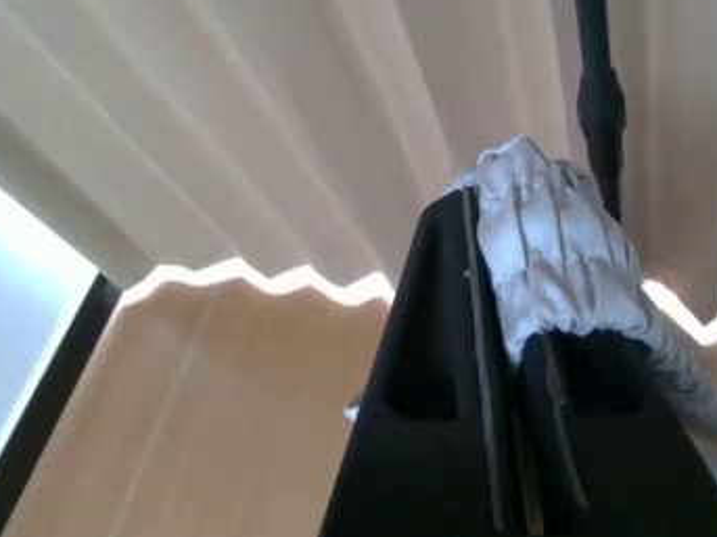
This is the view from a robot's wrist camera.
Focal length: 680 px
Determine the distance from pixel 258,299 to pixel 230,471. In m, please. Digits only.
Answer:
0.360
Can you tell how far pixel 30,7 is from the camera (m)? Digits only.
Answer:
0.842
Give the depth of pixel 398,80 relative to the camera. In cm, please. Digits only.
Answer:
76.2
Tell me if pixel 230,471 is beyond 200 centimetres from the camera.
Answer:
No.
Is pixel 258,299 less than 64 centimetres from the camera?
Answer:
No.
